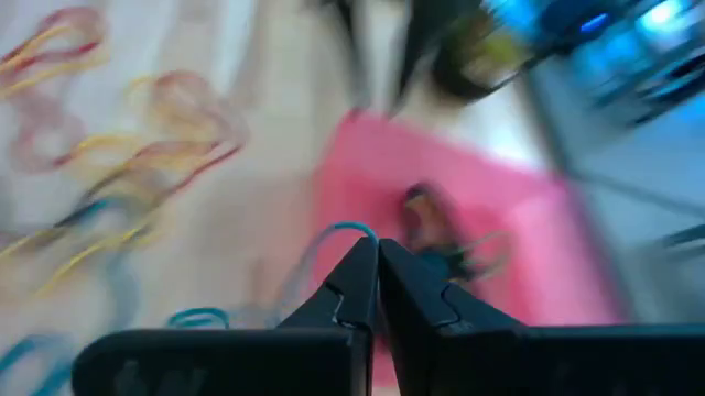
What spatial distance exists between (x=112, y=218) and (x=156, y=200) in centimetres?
2.7

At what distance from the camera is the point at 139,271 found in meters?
0.212

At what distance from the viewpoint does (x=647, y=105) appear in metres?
2.982

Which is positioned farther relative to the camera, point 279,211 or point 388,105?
point 388,105

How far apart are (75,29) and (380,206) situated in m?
0.273

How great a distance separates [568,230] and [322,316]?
0.353m

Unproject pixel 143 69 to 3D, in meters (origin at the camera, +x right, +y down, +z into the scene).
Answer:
(-0.160, -0.098, 0.276)

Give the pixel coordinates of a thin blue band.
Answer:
(329,244)

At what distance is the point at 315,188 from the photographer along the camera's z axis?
296 mm

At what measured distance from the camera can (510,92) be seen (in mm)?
532

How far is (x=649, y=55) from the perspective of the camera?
2728 mm

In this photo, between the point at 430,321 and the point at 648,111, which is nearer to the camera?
the point at 430,321

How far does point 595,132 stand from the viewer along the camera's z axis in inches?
106.26

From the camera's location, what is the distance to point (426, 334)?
0.220 ft

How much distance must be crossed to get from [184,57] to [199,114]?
5.9 cm

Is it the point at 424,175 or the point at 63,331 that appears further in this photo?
the point at 424,175

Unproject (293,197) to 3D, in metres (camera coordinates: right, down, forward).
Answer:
(-0.045, 0.001, 0.284)

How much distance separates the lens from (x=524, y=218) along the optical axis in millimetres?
384
